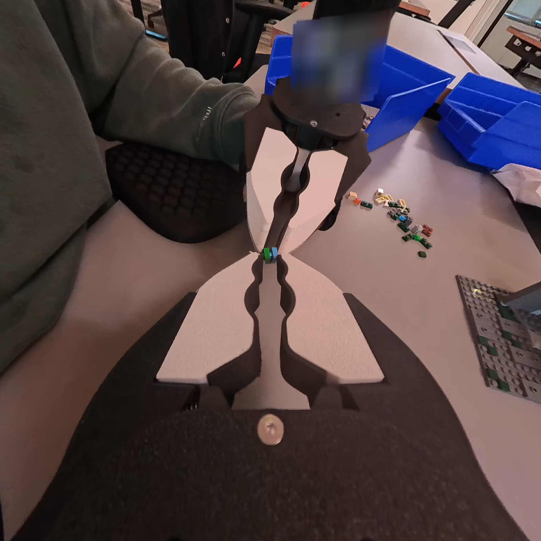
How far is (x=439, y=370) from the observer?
0.684 feet

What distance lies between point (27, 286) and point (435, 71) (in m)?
0.69

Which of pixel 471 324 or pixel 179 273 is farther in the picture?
pixel 471 324

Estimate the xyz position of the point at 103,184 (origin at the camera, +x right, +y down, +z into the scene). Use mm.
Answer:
(-155, -79, 210)

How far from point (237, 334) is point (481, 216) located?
47.1cm

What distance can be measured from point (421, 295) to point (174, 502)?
28.4 centimetres

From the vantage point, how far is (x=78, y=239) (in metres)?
0.20

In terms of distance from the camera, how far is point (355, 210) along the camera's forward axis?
31.6 centimetres

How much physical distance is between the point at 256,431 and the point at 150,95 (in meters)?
0.34

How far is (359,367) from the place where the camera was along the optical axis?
0.218ft

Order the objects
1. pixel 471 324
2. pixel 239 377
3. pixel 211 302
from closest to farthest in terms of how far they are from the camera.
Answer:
pixel 239 377 → pixel 211 302 → pixel 471 324

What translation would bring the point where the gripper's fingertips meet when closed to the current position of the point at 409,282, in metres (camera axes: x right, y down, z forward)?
(0.160, 0.023, 0.117)

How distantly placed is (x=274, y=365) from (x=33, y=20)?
0.30 metres

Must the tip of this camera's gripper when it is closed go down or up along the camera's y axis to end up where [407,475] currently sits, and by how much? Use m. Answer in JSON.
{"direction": "down", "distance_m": 0.047}

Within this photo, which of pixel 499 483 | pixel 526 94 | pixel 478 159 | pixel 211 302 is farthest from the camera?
pixel 526 94

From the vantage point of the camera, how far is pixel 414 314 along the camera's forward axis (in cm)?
23.8

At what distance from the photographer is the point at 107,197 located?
219 millimetres

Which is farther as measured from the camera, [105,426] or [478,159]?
[478,159]

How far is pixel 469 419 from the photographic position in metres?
0.19

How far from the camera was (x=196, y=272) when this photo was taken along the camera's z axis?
21.7cm

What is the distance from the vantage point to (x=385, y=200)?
0.34 meters

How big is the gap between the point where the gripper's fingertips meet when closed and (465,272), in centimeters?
28.7

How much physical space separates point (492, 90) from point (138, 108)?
71.6 centimetres

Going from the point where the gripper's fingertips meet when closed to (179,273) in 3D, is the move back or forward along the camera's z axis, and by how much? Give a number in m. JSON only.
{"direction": "forward", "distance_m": 0.070}

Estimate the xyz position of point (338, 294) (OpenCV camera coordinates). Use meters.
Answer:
(0.028, 0.010, 0.094)

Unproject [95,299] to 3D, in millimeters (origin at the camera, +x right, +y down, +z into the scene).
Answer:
(-144, 23, 186)

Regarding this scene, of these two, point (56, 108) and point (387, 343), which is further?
point (56, 108)
